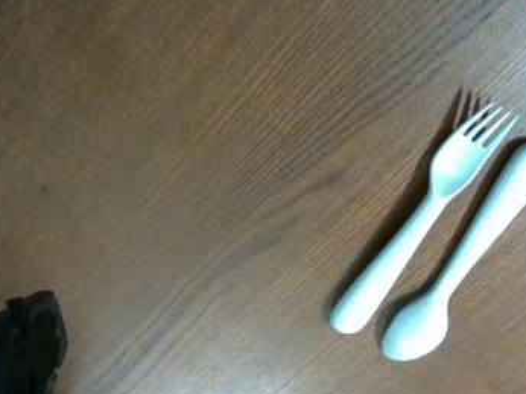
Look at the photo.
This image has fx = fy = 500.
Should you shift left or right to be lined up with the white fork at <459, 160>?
right

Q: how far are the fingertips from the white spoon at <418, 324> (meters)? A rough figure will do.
0.22 meters

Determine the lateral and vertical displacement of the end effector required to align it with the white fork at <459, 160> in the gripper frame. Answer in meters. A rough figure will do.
right by 0.08 meters, down by 0.04 meters

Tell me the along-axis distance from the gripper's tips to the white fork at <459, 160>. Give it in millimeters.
156 millimeters

